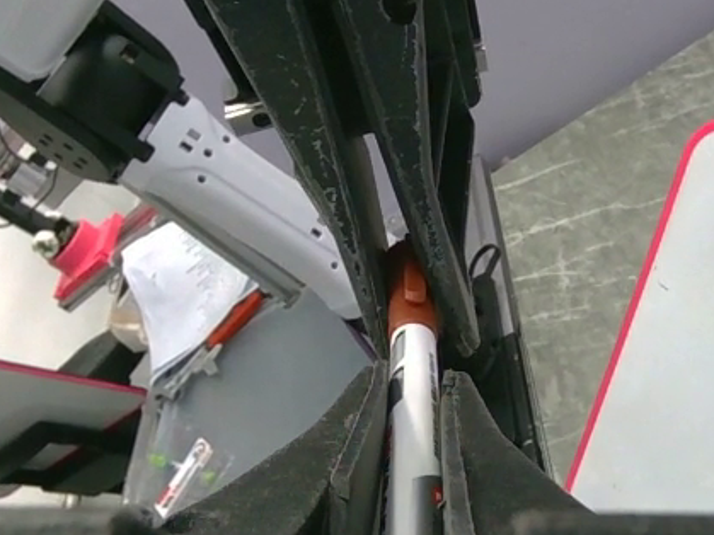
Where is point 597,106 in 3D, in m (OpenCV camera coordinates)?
(0.254, -0.170, 0.763)

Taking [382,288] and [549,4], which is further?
[549,4]

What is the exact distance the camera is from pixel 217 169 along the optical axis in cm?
51.5

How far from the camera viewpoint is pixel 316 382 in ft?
2.704

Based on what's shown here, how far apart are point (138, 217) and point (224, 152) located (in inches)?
41.50

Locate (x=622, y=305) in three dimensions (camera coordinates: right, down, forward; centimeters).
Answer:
(21.8, 3.1, 58.5)

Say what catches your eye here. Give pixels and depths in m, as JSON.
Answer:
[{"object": "orange-red cap", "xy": [404, 300], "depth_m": 0.174}]

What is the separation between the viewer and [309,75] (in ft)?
0.554

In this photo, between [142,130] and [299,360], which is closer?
[142,130]

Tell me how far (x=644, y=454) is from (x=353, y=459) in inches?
14.68

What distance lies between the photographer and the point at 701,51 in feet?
2.286

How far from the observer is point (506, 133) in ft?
2.733

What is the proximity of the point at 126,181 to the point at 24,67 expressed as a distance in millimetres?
95

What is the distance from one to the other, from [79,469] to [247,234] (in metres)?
0.834

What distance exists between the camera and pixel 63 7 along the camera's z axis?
38.2cm

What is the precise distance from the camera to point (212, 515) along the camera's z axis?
76 mm

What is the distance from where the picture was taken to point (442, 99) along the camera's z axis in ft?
0.642

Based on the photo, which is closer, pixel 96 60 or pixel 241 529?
pixel 241 529
